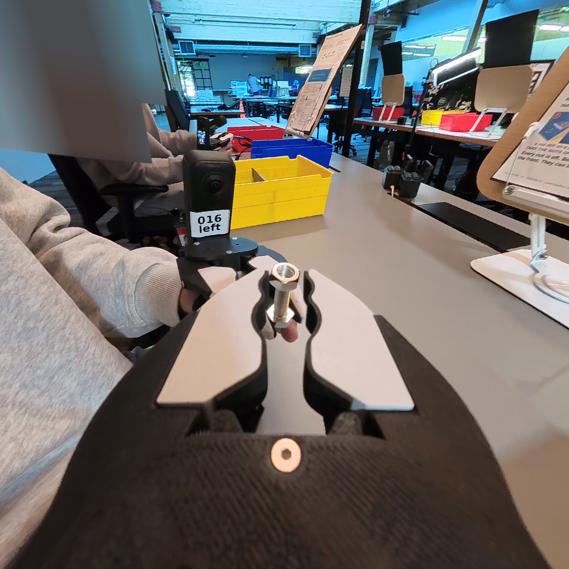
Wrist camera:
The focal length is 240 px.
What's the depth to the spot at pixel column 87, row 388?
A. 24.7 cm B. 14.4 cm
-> A
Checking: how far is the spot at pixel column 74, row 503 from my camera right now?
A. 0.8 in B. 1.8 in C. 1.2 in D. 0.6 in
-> B
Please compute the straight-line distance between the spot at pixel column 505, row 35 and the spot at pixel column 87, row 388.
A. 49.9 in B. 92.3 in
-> B
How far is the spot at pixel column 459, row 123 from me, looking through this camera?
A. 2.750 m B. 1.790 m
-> B
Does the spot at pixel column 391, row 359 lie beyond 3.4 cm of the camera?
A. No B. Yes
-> B
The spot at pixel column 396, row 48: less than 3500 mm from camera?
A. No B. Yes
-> B
